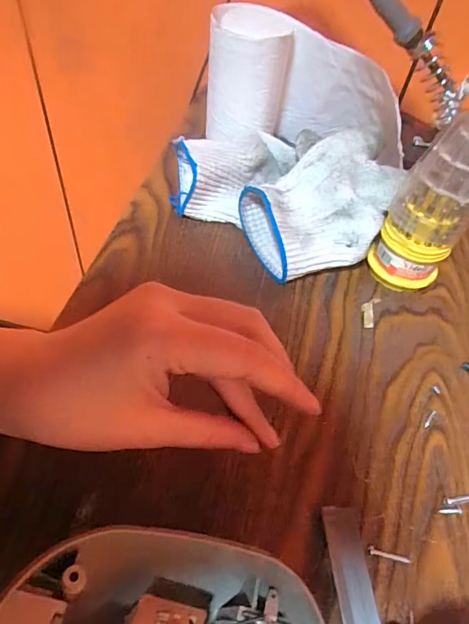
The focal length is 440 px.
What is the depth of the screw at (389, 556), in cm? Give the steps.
Edges: (367, 549), (410, 563)
True size ≈ 2.2 cm
Apparent size = √((410 - 367)² + (563 - 549)²) = 45 px
Distance = focal length · true size / apparent size = 440 · 2.2 / 45 = 21.5 cm
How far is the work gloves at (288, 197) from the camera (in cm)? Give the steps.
Edges: (170, 198), (400, 185)
True size ≈ 17.3 cm
Apparent size = √((400 - 170)² + (198 - 185)²) = 230 px
Distance = focal length · true size / apparent size = 440 · 17.3 / 230 = 33.1 cm
